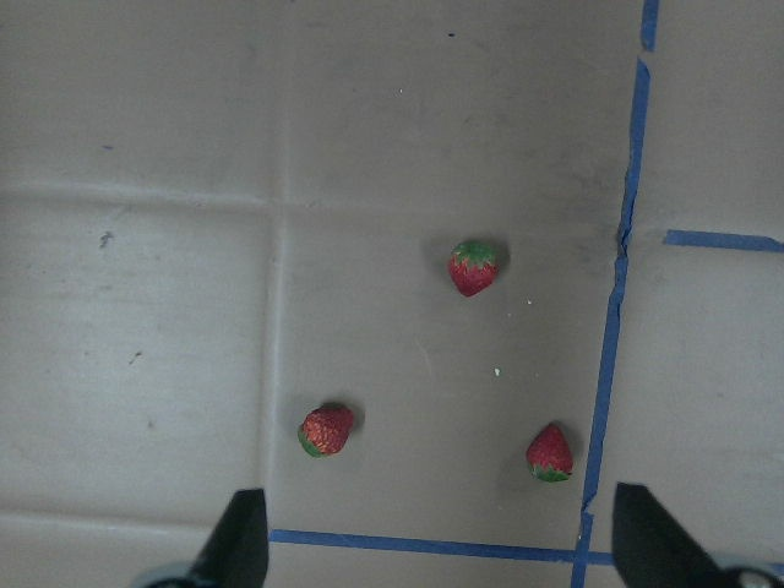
Question: fingertips—the small red strawberry seen at (325, 429) distance?
Answer: 212mm

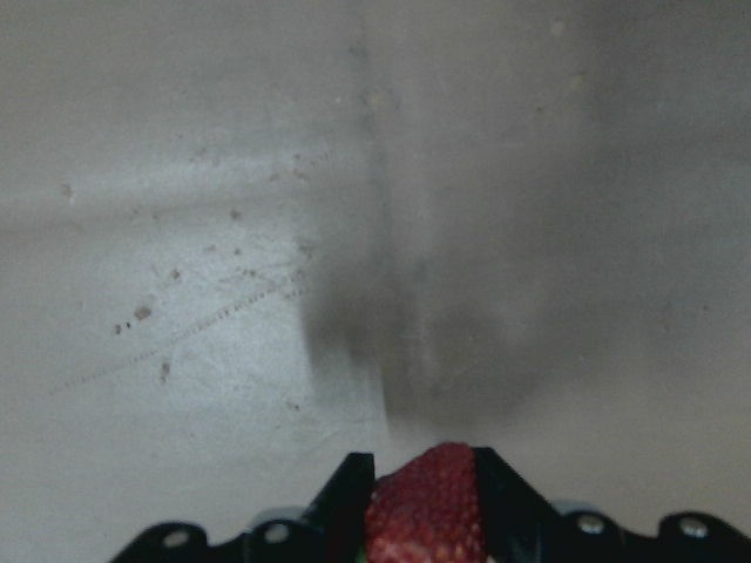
Question: fingertips—the red strawberry distance?
Answer: 42mm

